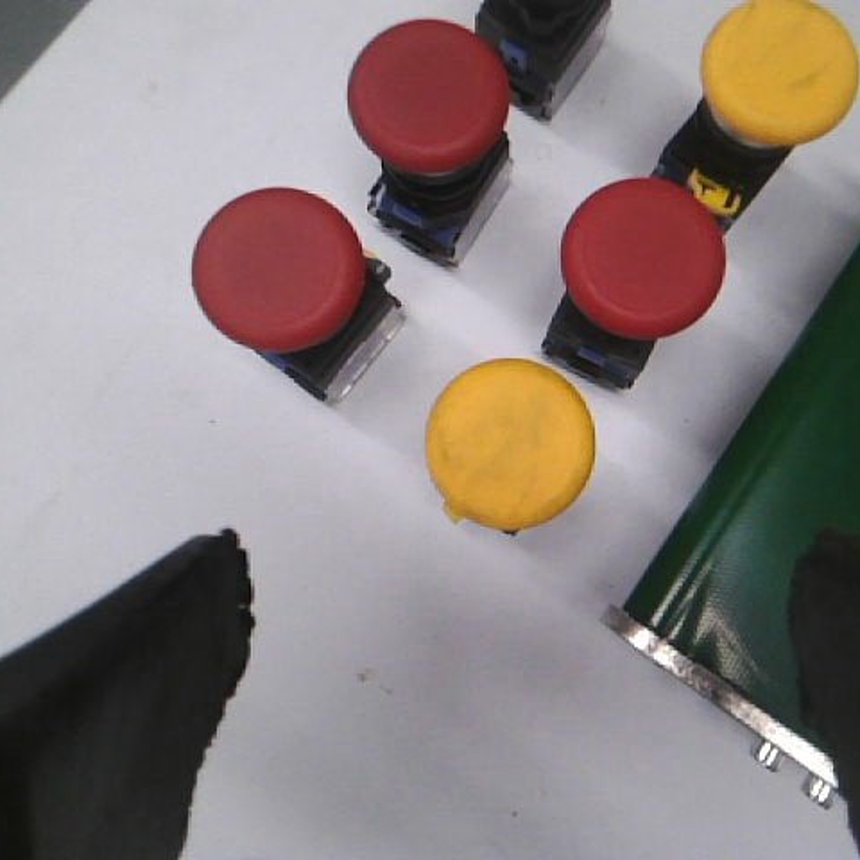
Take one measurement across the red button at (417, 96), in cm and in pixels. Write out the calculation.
Real size: about 3.7 cm
Edge pixels: (348, 96), (507, 96)
Apparent size = 507 - 348 = 159 px
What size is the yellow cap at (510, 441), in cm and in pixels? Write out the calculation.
Real size: about 3.8 cm
Edge pixels: (510, 359), (510, 531)
Apparent size = 531 - 359 = 172 px
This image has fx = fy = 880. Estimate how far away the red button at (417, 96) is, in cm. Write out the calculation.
Depth = focal length * real size / apparent size = 880 * 3.7 / 159 = 20.5 cm
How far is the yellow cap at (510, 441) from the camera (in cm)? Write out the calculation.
Depth = focal length * real size / apparent size = 880 * 3.8 / 172 = 19.4 cm
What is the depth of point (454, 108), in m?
0.205
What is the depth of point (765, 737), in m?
0.188
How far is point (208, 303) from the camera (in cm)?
19.6
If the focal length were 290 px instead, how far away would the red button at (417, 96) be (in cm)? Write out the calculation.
Depth = focal length * real size / apparent size = 290 * 3.7 / 159 = 6.7 cm
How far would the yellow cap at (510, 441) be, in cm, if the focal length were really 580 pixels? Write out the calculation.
Depth = focal length * real size / apparent size = 580 * 3.8 / 172 = 12.8 cm
